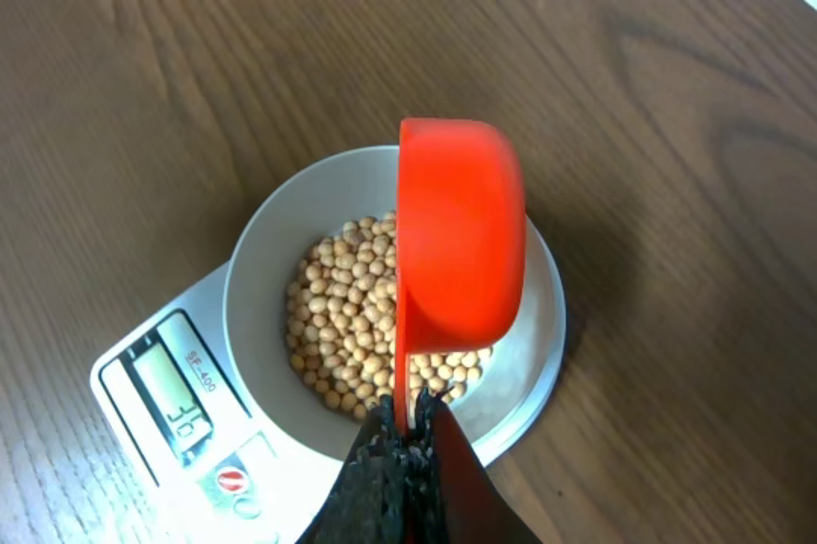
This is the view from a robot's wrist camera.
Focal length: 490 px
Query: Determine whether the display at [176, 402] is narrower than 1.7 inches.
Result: Yep
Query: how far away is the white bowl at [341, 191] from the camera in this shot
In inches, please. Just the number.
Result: 8.1
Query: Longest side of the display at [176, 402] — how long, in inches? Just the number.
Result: 2.0
